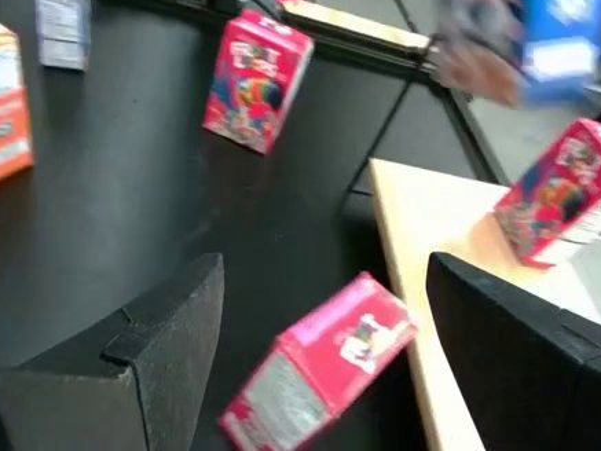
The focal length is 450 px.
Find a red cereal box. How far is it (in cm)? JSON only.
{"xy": [594, 176], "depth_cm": 36.1}
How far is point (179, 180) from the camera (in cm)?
41.3
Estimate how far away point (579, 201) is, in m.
0.368
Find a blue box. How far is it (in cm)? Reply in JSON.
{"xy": [524, 4], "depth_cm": 20.8}
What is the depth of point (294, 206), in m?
0.439
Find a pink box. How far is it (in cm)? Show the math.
Pixel: (334, 349)
Edges: (279, 336), (350, 403)
Size in the image = √((350 - 279)² + (403 - 336)²) = 98 px
Real size ≈ 4.2 cm
Depth = focal length × real size / size in the image = 450 × 4.2 / 98 = 19.3 cm
